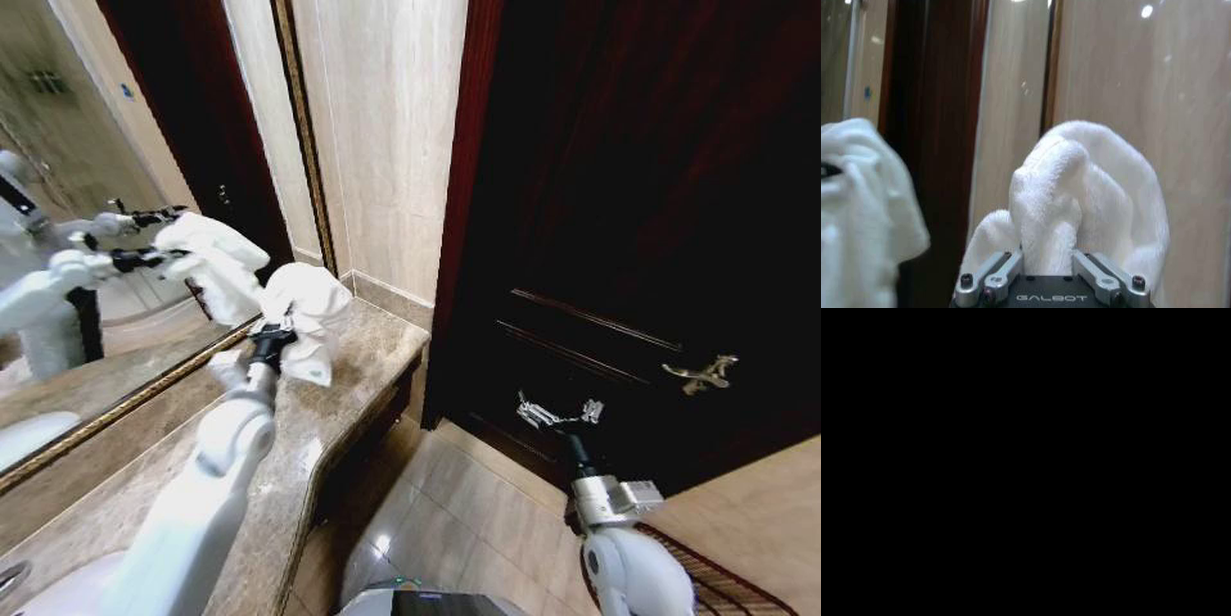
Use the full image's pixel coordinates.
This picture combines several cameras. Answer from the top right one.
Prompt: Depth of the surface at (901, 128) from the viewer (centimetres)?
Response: 131.2 cm.

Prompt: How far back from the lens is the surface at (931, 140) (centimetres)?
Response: 123.4 cm.

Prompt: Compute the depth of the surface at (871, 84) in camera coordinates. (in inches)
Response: 58.9 in.

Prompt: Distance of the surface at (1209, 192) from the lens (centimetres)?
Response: 51.2 cm.

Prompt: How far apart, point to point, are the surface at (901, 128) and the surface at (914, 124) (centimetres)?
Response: 6.6 cm.

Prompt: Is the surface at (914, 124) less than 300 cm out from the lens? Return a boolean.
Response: True

